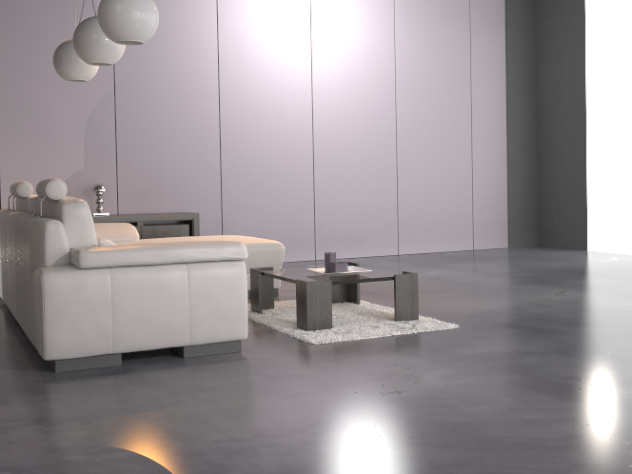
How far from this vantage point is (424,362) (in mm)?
3784

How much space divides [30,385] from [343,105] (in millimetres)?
5889

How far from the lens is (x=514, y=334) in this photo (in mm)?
4380

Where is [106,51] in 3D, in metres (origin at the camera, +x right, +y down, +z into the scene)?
(-1.25, -1.11, 5.13)

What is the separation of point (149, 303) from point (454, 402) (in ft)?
5.08

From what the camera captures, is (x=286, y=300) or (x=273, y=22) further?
(x=273, y=22)

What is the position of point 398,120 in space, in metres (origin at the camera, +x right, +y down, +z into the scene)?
(0.91, -1.28, 9.21)

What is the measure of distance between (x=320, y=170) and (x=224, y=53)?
5.07ft

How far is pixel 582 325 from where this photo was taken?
15.0ft

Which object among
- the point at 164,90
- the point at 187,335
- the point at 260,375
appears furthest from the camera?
the point at 164,90

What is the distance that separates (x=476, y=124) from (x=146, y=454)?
25.1 feet

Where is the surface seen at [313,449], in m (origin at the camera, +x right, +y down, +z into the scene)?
(-0.01, 0.65, 2.60)

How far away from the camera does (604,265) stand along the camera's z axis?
772cm

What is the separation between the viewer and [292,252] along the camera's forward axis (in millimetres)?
8784

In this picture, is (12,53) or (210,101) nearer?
(12,53)

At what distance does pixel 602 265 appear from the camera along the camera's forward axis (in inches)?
304

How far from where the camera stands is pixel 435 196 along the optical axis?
9.45 metres

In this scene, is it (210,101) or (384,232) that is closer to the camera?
(210,101)

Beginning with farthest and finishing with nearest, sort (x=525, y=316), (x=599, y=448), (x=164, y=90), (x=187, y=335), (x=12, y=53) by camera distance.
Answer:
(x=164, y=90) > (x=12, y=53) > (x=525, y=316) > (x=187, y=335) > (x=599, y=448)

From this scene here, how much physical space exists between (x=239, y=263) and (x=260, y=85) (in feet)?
15.5

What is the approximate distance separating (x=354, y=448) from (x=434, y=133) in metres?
7.15

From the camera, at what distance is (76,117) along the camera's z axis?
25.8 ft

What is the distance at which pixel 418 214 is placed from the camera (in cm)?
937
